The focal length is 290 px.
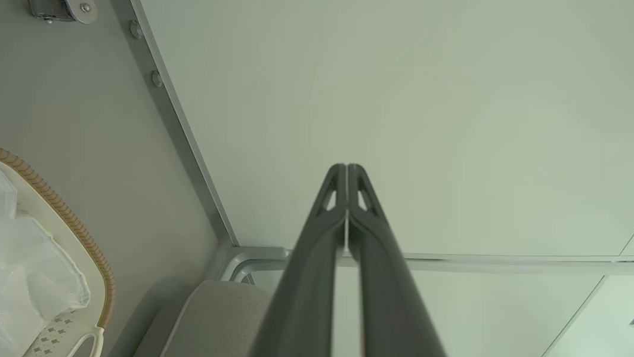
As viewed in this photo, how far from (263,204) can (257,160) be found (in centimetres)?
15.0

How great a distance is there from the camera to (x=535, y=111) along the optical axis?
0.517 metres

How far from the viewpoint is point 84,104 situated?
1.738ft

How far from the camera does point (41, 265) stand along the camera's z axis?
39.8 cm

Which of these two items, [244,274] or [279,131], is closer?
[279,131]

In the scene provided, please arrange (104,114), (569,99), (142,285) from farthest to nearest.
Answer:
(142,285), (104,114), (569,99)

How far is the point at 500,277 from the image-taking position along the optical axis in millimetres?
838

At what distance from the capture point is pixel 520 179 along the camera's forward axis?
62.2 centimetres

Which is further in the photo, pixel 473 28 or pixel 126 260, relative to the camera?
pixel 126 260

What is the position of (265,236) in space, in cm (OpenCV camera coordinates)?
(-15.4, 17.4, 90.8)

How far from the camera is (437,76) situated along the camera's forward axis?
52.2 centimetres

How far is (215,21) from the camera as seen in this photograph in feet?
1.752

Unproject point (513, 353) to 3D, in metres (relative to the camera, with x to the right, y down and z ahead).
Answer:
(0.776, 0.694, 1.106)

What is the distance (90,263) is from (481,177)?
735 mm

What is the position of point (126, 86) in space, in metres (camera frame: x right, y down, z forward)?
(-0.400, -0.194, 0.615)

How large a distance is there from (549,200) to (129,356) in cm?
99.7

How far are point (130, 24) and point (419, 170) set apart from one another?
717mm

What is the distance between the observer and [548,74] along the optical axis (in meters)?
0.471

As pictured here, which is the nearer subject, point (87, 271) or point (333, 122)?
point (87, 271)

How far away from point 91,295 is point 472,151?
711 mm

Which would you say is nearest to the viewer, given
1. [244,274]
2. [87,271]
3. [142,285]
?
[87,271]

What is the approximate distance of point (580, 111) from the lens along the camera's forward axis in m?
0.498

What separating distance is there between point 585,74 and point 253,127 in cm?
66.3
